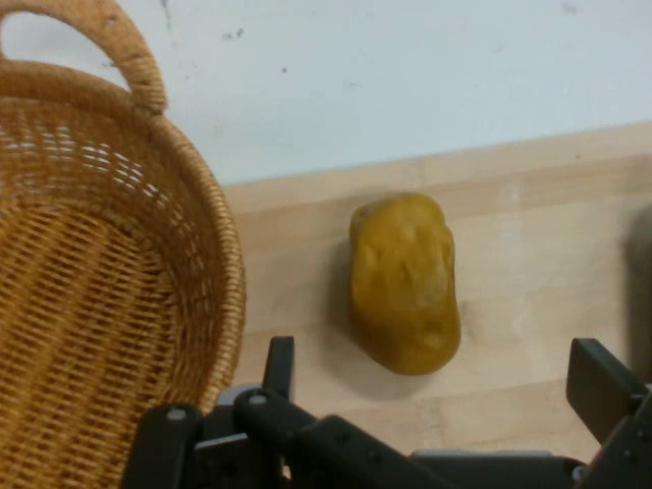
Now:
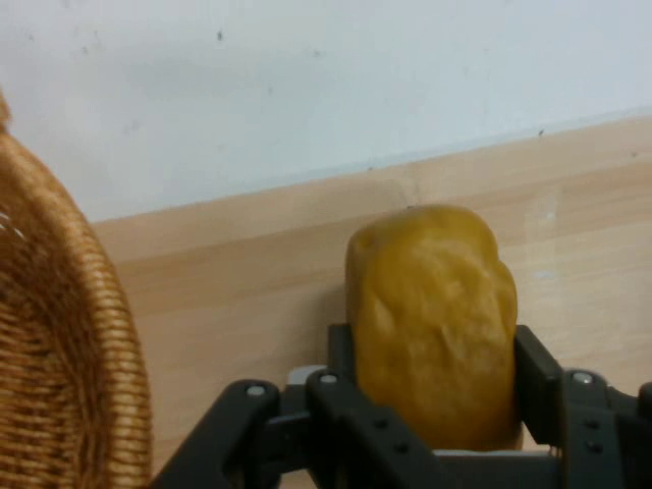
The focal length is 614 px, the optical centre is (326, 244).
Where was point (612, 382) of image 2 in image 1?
[555, 309]
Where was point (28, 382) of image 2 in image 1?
[145, 290]
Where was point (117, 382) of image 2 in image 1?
[228, 257]
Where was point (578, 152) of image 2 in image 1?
[537, 153]
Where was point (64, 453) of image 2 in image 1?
[170, 337]
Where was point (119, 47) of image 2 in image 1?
[211, 73]
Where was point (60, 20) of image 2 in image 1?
[169, 53]
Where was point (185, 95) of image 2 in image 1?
[257, 107]
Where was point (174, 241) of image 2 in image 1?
[247, 204]
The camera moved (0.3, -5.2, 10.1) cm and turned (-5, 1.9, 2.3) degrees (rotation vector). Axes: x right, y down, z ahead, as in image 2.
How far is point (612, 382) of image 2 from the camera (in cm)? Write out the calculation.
Match in image 1: (555, 309)
Lens distortion: small
Corrected for the turn = (555, 309) rotated by (5, -1.9, -2.3) degrees = (532, 246)
Parallax in y = 246 − 382 = -136 px
Pixels from centre = 246 − 244 = 2 px
Depth = (focal length × move down − pixels from centre × move ahead) ÷ parallax = (614 × (-5.2) − 2 × 10.1) ÷ (-136) = (-3192.8 − 20.2) ÷ (-136) = -3213 ÷ (-136) = 23.6 cm
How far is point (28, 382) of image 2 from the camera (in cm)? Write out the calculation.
Match in image 1: (145, 290)
Lens distortion: small
Corrected for the turn = (145, 290) rotated by (5, -1.9, -2.3) degrees = (124, 244)
Parallax in y = 244 − 382 = -138 px
Pixels from centre = 244 − 244 = 0 px
Depth = (focal length × move down − pixels from centre × move ahead) ÷ parallax = (614 × (-5.2) − 0 × 10.1) ÷ (-138) = (-3192.8 − 0) ÷ (-138) = -3192.8 ÷ (-138) = 23.1 cm
